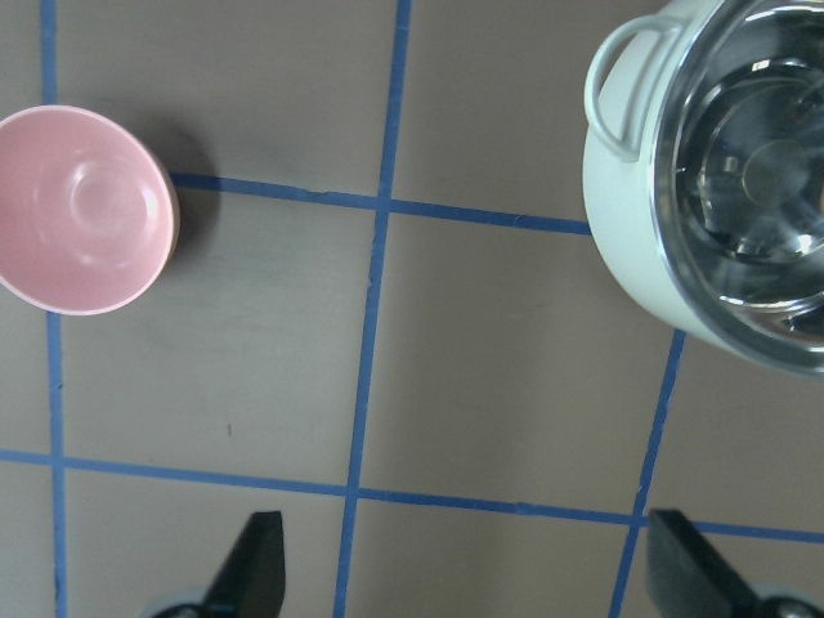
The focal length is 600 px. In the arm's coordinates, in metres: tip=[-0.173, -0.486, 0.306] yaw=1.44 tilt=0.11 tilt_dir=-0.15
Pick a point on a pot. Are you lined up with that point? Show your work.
Pot: pixel (704, 148)
Spot straight below the gripper: (432, 299)
Offset right in the picture ≈ 0.177 m
Offset up in the picture ≈ 0.108 m
Picture right, in the arm's axes = (cos(yaw), sin(yaw)) = (cos(1.44), sin(1.44)) = (0.130, 0.991)
Picture up, in the arm's axes = (-sin(yaw), cos(yaw)) = (-0.991, 0.130)
Move = offset right × picture right + offset up × picture up = 0.177 × (0.130, 0.991) + 0.108 × (-0.991, 0.130) = (-0.084, 0.189) m
New position = tip + move = (-0.173, -0.486) + (-0.084, 0.189) = (-0.257, -0.297) m
Distance to move = √((-0.084)² + 0.189²) = 0.207 m
Lined up (within 0.02 m)? 0.207 ≥ 0.02, so no
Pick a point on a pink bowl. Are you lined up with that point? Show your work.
Pink bowl: pixel (86, 196)
Spot straight below the gripper: (432, 299)
Offset right in the picture ≈ -0.245 m
Offset up in the picture ≈ 0.082 m
Picture right, in the arm's axes = (cos(yaw), sin(yaw)) = (cos(1.44), sin(1.44)) = (0.130, 0.991)
Picture up, in the arm's axes = (-sin(yaw), cos(yaw)) = (-0.991, 0.130)
Move = offset right × picture right + offset up × picture up = -0.245 × (0.130, 0.991) + 0.082 × (-0.991, 0.130) = (-0.113, -0.232) m
New position = tip + move = (-0.173, -0.486) + (-0.113, -0.232) = (-0.286, -0.718) m
Distance to move = √((-0.113)² + (-0.232)²) = 0.258 m
Lined up (within 0.02 m)? 0.258 ≥ 0.02, so no
